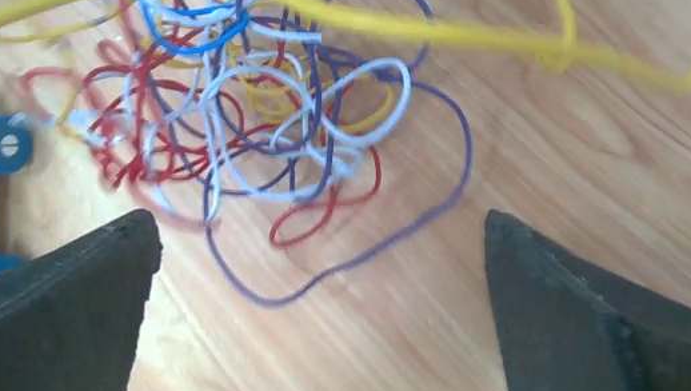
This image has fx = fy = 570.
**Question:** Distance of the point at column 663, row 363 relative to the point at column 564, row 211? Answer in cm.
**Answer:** 13.4cm.

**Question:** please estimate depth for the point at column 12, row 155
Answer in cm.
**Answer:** 25.5cm.

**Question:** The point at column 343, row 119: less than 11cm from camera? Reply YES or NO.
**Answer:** NO.

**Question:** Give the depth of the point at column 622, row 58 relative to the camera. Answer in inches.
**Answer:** 7.3in.

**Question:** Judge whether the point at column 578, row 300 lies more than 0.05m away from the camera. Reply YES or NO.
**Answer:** YES.

